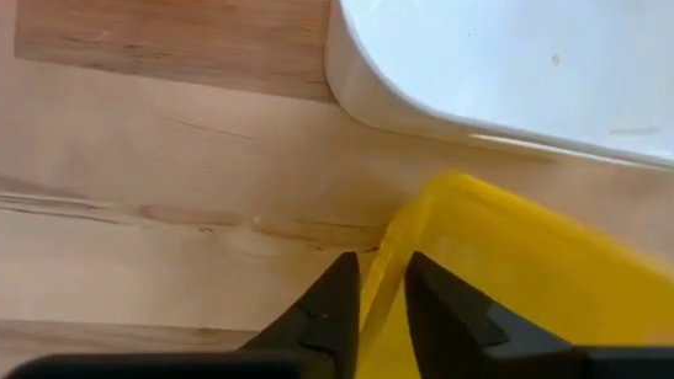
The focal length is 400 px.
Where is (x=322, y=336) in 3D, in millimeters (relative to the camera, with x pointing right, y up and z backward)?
(-2, -23, -61)

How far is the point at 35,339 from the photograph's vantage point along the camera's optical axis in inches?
5.85

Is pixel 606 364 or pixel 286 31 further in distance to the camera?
pixel 286 31

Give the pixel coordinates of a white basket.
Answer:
(537, 52)

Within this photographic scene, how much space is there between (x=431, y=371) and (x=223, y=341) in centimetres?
10.1

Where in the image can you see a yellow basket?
(525,299)

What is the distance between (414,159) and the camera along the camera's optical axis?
0.160 metres

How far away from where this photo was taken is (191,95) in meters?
0.149

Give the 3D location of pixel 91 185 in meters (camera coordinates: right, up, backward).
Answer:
(-0.089, 0.001, -0.147)

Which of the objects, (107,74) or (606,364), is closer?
(606,364)

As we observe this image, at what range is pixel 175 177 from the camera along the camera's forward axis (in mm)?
150

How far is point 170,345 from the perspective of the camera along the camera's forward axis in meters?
0.154

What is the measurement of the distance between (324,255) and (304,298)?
8.3cm

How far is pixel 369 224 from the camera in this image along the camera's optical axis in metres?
0.159

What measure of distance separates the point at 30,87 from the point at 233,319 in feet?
0.361

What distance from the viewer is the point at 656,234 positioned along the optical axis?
17.5cm

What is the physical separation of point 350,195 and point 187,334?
0.083 meters

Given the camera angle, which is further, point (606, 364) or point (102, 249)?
point (102, 249)

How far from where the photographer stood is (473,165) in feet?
0.532
